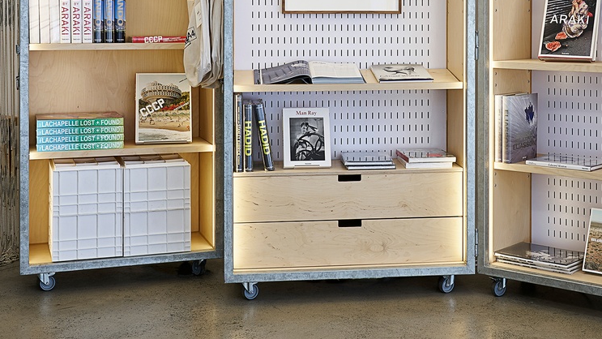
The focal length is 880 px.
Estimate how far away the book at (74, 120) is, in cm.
385.0
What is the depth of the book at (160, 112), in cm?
402.0
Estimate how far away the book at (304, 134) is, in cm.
377.0
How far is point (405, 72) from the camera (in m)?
3.703
